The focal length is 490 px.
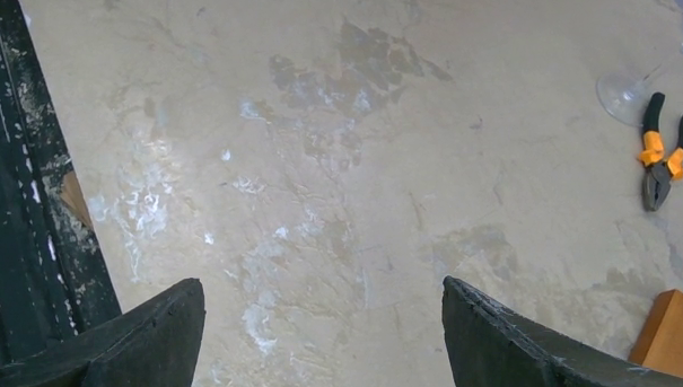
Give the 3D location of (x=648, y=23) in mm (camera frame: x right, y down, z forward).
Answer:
(361, -200, 584)

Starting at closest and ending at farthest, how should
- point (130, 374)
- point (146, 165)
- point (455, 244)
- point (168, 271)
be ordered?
point (130, 374) → point (168, 271) → point (146, 165) → point (455, 244)

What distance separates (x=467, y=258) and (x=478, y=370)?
29.1 cm

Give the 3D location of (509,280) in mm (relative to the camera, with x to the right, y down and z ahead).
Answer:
(135, 70, 396)

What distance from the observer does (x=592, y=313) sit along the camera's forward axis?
40.0 cm

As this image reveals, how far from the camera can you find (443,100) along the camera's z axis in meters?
0.461

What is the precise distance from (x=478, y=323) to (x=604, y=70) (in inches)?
20.17

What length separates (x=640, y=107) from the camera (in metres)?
0.517

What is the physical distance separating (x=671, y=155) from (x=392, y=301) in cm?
33.3

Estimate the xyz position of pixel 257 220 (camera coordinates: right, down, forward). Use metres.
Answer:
(-0.063, 0.021, 0.370)

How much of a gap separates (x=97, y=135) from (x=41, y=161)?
0.043 m

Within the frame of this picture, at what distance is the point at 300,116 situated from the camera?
418 mm

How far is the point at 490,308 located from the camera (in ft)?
0.371

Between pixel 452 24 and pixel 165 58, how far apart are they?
28.5 centimetres

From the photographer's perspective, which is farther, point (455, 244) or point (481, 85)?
point (481, 85)

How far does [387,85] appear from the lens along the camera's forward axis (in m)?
0.454

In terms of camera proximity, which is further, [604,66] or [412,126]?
[604,66]

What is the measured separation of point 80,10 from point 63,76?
0.229 ft

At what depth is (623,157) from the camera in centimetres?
48.3

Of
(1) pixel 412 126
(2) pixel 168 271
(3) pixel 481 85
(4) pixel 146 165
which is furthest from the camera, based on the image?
(3) pixel 481 85

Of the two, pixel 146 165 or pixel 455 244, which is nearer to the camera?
pixel 146 165

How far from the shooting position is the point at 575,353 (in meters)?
0.088

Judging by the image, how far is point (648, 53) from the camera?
0.560 m
